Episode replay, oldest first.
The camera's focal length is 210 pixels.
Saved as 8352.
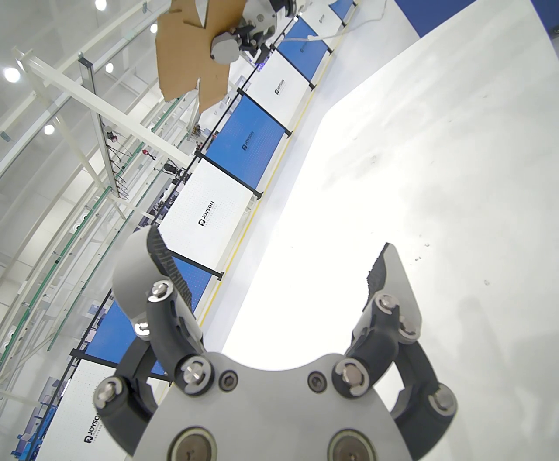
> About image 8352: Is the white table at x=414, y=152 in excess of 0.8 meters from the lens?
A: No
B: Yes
A
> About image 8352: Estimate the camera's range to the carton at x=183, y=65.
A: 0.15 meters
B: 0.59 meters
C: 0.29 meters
C
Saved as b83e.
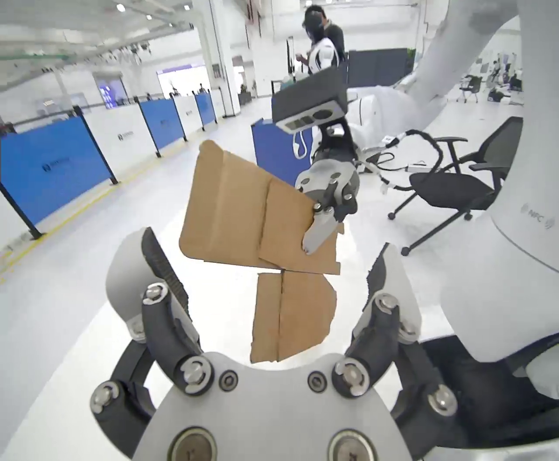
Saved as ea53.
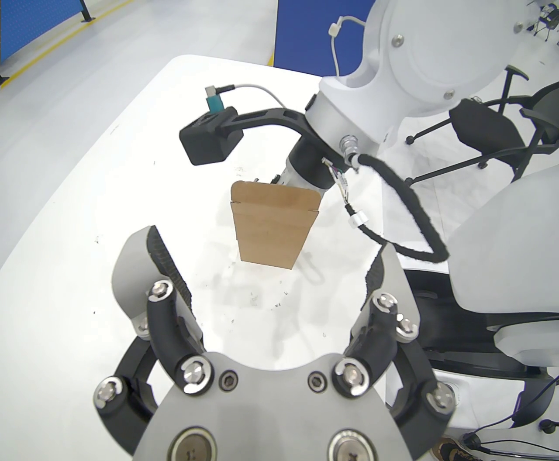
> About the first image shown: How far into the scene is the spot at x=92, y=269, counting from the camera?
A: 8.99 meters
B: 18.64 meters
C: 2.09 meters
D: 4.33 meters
D
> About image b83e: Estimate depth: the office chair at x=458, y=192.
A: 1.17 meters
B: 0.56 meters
A
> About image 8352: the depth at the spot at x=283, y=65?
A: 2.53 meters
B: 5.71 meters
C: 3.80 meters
C
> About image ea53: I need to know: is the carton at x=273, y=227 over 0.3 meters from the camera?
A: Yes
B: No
B
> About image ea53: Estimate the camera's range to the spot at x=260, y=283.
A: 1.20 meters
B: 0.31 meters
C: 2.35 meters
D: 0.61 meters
B
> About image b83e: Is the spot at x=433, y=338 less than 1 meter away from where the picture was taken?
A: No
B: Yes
B
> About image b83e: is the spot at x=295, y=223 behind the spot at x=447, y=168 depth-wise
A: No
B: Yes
A
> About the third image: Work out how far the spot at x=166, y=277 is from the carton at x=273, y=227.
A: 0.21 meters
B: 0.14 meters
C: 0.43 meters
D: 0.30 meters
B
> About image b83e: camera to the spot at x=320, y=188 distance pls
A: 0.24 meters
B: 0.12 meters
A
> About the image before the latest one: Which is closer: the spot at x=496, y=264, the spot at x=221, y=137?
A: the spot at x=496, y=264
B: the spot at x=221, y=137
A
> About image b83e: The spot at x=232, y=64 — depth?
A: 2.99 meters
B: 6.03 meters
B
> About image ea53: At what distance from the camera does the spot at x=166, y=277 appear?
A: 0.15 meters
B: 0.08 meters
B
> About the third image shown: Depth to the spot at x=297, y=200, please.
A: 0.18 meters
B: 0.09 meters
A
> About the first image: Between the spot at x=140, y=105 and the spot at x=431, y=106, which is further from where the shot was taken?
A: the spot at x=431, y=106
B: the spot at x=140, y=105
B
